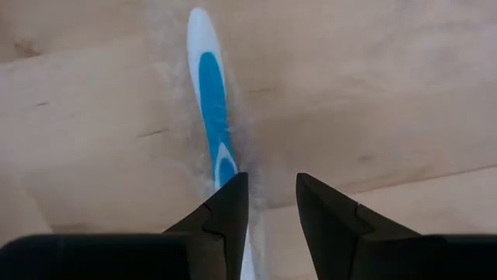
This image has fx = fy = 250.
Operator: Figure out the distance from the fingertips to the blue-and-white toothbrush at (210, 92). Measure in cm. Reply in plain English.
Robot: Right now, the blue-and-white toothbrush at (210, 92) is 5.0 cm from the gripper tips.
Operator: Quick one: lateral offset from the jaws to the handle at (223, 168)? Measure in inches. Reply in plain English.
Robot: The left-right offset of the handle at (223, 168) with respect to the end effector is 0.9 in to the left.
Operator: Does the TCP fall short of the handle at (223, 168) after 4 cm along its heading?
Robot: no
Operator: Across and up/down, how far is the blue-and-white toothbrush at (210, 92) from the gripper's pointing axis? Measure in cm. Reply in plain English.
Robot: The in-plane displacement from the gripper axis to the blue-and-white toothbrush at (210, 92) amounts to 2.8 cm to the left and 3.8 cm up.
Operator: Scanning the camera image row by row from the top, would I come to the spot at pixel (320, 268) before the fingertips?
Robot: No.
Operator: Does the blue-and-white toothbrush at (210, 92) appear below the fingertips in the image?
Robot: No.
